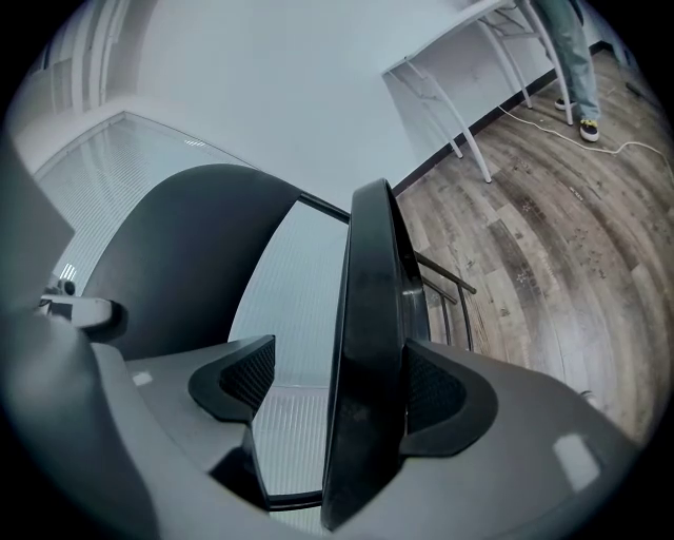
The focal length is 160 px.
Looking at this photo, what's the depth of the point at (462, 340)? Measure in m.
Roughly 0.502 m.
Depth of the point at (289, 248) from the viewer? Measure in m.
Roughly 0.758 m.
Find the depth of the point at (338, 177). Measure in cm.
Roughly 112.9 cm.
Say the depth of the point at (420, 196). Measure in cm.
Roughly 98.2 cm.
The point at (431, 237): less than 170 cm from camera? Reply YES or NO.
YES.
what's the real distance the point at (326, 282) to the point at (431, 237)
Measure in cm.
Roughly 63.2 cm.
